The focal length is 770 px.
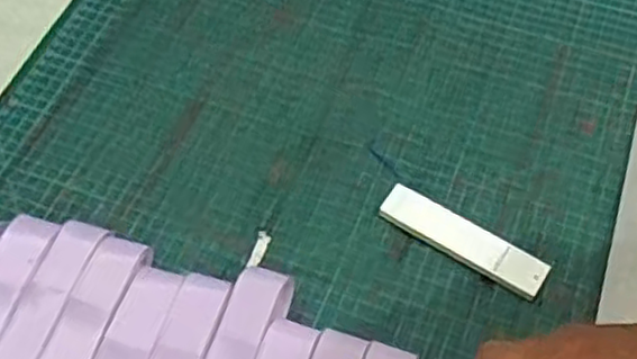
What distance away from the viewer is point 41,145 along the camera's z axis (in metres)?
0.571

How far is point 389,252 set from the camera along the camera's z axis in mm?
515

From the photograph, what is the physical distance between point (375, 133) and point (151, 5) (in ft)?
0.728

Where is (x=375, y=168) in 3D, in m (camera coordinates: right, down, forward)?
(0.041, -0.008, 0.544)

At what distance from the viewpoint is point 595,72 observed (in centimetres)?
58.4

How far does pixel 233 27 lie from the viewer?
62.2 centimetres

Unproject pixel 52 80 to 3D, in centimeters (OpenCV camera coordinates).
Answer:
(-20.1, -7.5, 60.2)

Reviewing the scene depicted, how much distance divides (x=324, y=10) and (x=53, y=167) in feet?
0.778

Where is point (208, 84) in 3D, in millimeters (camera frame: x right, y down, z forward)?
(-83, -72, 595)

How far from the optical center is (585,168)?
0.540 m

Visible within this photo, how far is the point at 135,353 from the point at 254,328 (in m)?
0.072

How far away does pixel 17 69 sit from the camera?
2.016 feet

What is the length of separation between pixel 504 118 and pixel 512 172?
0.046 m

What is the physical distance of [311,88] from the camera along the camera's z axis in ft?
1.922

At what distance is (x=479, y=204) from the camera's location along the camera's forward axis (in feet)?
1.734

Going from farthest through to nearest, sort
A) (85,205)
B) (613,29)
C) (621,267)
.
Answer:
(613,29) > (85,205) > (621,267)

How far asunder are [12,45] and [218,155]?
0.203 m

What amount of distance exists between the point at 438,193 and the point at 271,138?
0.420ft

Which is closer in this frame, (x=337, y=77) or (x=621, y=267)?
(x=621, y=267)

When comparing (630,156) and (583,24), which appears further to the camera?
(583,24)

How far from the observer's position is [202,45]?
24.24 inches

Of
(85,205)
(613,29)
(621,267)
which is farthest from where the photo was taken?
(613,29)
